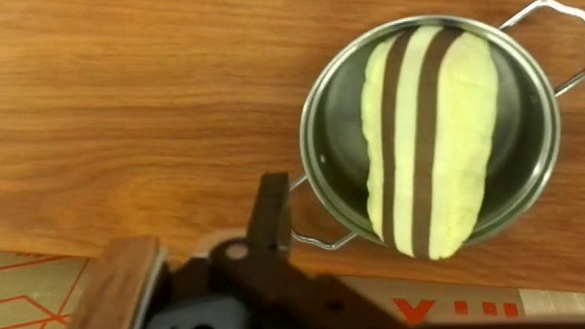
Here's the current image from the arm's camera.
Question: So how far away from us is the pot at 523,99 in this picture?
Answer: Approximately 22.0 cm.

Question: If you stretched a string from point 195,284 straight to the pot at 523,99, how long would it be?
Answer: Approximately 15.9 cm.

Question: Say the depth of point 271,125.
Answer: Approximately 25.9 cm.

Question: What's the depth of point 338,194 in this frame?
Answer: Approximately 23.7 cm.

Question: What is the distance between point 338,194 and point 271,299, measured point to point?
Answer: Approximately 14.3 cm.

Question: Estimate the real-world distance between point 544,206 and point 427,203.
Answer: Approximately 8.4 cm.

